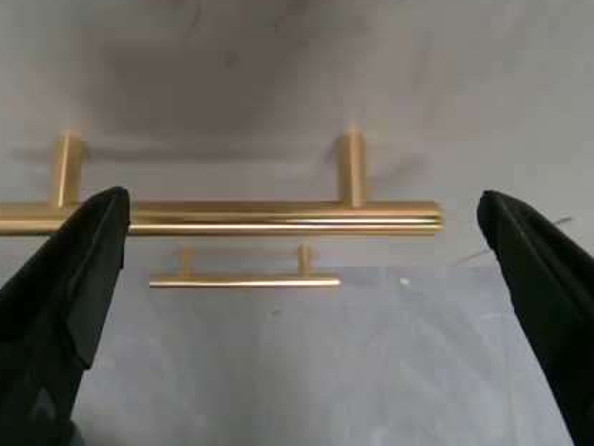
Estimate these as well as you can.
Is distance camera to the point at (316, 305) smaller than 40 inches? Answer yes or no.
yes

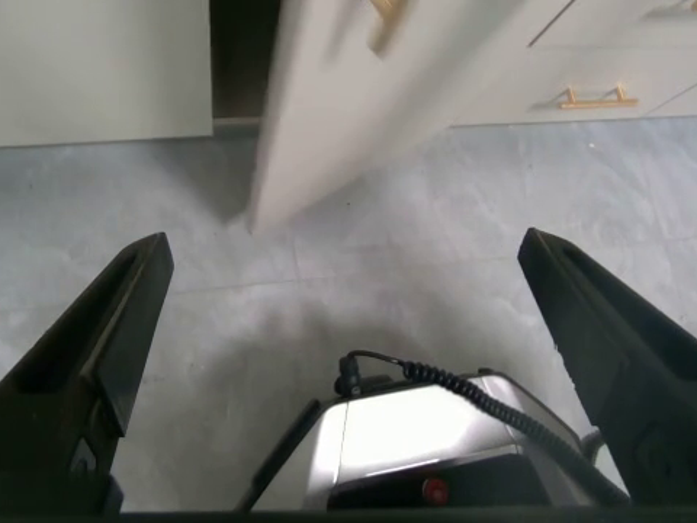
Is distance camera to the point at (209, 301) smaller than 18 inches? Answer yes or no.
no

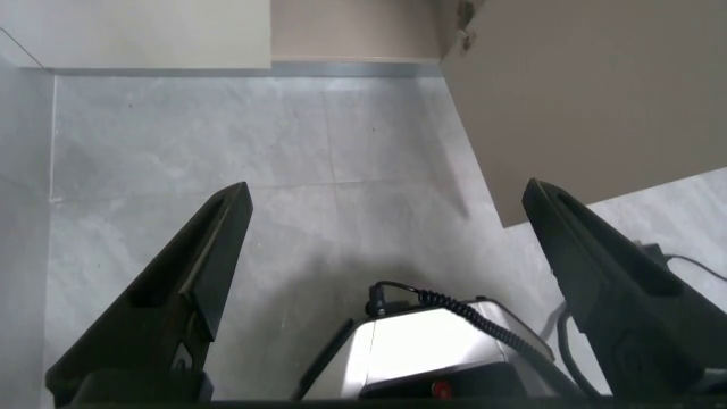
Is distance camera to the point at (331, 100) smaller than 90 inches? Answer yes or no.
yes

